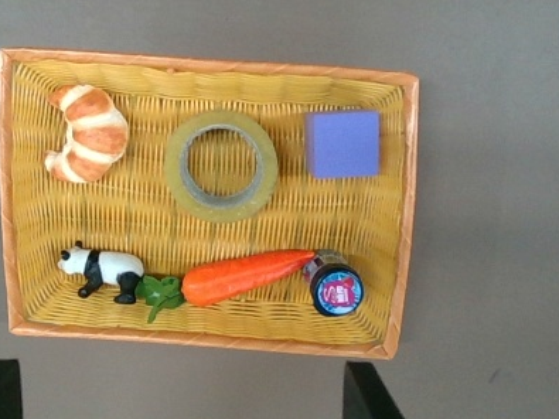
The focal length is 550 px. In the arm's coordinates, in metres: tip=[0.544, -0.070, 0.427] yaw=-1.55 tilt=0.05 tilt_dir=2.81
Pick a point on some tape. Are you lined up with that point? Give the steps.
Tape: pixel (214, 208)
Going straight down, the gripper lands at: (214, 192)
Offset right in the image ≈ 0.002 m
Offset up in the image ≈ -0.011 m
Image right, in the arm's axes = (cos(yaw), sin(yaw)) = (cos(-1.55), sin(-1.55)) = (0.021, -1.000)
Image up, in the arm's axes = (-sin(yaw), cos(yaw)) = (1.000, 0.021)
Move = offset right × image right + offset up × image up = 0.002 × (0.021, -1.000) + (-0.011) × (1.000, 0.021) = (-0.011, -0.002) m
New position = tip + move = (0.544, -0.070) + (-0.011, -0.002) = (0.533, -0.072) m
Length of the move = √((-0.011)² + (-0.002)²) = 0.011 m
Lined up (within 0.02 m)? 0.011 < 0.02, so yes
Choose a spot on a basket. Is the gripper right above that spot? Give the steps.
Basket: pixel (125, 213)
Going straight down, the gripper lands at: (214, 192)
Offset right in the image ≈ -0.096 m
Offset up in the image ≈ -0.021 m
Image right, in the arm's axes = (cos(yaw), sin(yaw)) = (cos(-1.55), sin(-1.55)) = (0.021, -1.000)
Image up, in the arm's axes = (-sin(yaw), cos(yaw)) = (1.000, 0.021)
Move = offset right × image right + offset up × image up = -0.096 × (0.021, -1.000) + (-0.021) × (1.000, 0.021) = (-0.023, 0.096) m
New position = tip + move = (0.544, -0.070) + (-0.023, 0.096) = (0.521, 0.026) m
Length of the move = √((-0.023)² + 0.096²) = 0.099 m
Lined up (within 0.02 m)? 0.099 ≥ 0.02, so no
